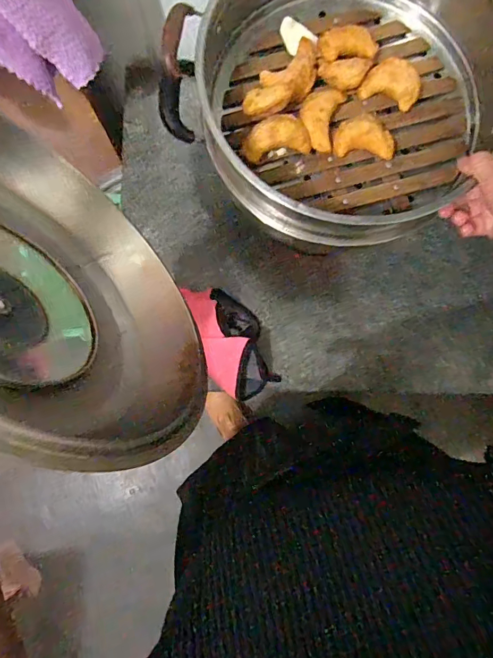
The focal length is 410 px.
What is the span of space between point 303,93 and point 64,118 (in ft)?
1.705

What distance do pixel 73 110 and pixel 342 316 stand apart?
0.634 m

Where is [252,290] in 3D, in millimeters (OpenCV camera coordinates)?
(10, -63, 685)

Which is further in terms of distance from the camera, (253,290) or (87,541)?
(87,541)

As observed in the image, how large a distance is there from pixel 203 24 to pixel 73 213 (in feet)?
0.779

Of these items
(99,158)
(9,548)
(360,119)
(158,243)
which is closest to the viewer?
(360,119)

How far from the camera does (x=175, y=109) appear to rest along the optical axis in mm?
487

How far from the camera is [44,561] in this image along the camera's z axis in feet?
4.175

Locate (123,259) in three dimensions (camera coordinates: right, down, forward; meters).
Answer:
(-0.127, -0.072, 0.430)

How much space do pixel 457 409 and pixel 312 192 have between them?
1.343 feet

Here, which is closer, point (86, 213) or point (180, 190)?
point (86, 213)

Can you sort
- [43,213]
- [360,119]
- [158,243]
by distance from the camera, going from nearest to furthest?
1. [43,213]
2. [360,119]
3. [158,243]

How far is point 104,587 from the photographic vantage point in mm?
1287

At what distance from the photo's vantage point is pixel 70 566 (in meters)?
1.287

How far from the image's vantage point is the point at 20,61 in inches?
19.75

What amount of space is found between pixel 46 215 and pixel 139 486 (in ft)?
3.913

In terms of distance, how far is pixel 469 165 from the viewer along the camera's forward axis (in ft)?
1.353

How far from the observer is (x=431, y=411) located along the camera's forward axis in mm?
670

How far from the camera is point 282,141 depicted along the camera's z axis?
476mm

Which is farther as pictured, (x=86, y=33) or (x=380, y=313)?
(x=380, y=313)

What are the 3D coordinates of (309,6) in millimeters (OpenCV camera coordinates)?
(79, -403, 518)

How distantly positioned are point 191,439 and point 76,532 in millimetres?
476

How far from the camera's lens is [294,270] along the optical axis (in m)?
0.687
